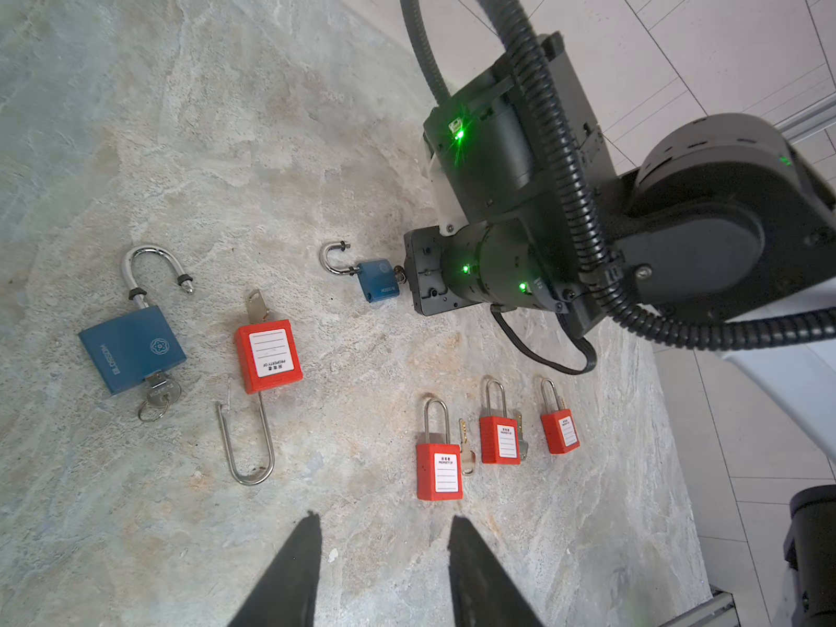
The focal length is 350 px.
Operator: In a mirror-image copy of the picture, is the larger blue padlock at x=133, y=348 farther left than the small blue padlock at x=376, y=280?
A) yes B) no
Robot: B) no
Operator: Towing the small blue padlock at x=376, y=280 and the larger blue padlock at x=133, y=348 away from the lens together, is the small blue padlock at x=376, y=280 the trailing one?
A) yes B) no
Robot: B) no
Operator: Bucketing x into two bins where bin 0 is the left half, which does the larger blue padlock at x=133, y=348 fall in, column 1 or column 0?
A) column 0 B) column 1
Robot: A) column 0
